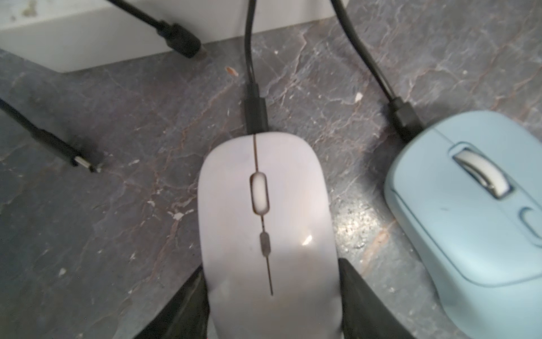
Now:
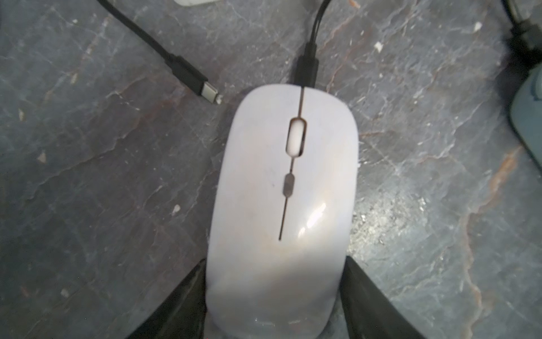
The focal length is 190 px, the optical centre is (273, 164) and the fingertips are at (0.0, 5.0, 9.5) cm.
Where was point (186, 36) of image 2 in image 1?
[64, 103]
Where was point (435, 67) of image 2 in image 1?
[312, 139]
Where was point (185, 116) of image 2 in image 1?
[67, 184]
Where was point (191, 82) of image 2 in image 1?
[60, 155]
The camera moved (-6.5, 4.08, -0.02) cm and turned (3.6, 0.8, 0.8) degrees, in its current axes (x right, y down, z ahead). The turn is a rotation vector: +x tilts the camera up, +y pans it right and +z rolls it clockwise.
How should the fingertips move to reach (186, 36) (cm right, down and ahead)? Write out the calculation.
Same point in image 1: (64, 103)
Lens distortion: small
Without the rotation = (64, 103) rotated by (-3.6, -0.8, -0.8) degrees = (61, 118)
Shift in x = 61 - 186 = -125 px
Pixels from centre = 61 - 273 = -212 px
Depth = (focal length * move right - pixels from centre * move ahead) / shift = (190 * (-6.5) - (-212) * (-0.02)) / (-125) = (-1235 - 4.24) / (-125) = -1239.24 / (-125) = 9.9 cm
Right of the camera: about -4.6 cm
Down from the camera: about -6.3 cm
Offset = (right, down, depth) - fingertips = (-4.6, -6.3, 9.9) - (0.0, 5.0, 9.5) = (-4.6, -11.3, 0.4) cm
If I closed now, would that point be between the fingertips? no
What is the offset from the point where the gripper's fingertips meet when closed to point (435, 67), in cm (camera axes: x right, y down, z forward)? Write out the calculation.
Same point in image 1: (312, 139)
Lens distortion: small
Without the rotation = (312, 139) rotated by (-3.6, -0.8, -0.8) degrees = (309, 151)
Shift in x = 309 - 435 = -126 px
Pixels from centre = 309 - 273 = 36 px
Depth = (focal length * move right - pixels from centre * move ahead) / shift = (190 * (-6.5) - 36 * (-0.02)) / (-126) = (-1235 - (-0.72)) / (-126) = -1234.28 / (-126) = 9.8 cm
Right of the camera: about 8.4 cm
Down from the camera: about -4.7 cm
Offset = (right, down, depth) - fingertips = (8.4, -4.7, 9.8) - (0.0, 5.0, 9.5) = (8.4, -9.7, 0.3) cm
If I closed now, would that point be between the fingertips? no
